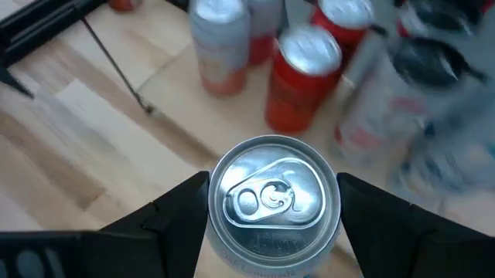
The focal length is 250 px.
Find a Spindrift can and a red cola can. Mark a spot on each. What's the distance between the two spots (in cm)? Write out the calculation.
Spindrift can: at (219, 16), depth ≈ 24.5 cm
Red cola can: at (344, 15), depth ≈ 24.6 cm
Difference in the image plane ≈ 12.3 cm
Depth difference = 24.6 − 24.5 = 0.1 cm
Total distance = √(difference in the image plane² + depth difference²) = √(12.3² + 0.1²) = 12.3 cm
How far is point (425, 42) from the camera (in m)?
0.19
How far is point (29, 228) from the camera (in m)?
0.31
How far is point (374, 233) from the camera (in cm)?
7.7
